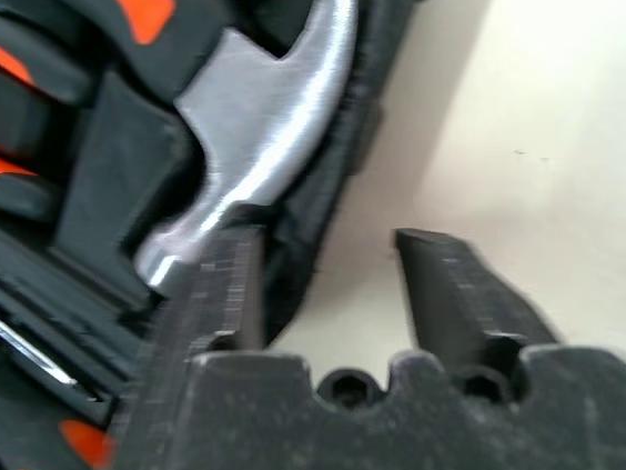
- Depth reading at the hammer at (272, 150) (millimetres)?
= 100
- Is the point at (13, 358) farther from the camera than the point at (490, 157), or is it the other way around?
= point at (13, 358)
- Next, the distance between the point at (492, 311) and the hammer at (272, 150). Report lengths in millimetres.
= 58
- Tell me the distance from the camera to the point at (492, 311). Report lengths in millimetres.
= 68
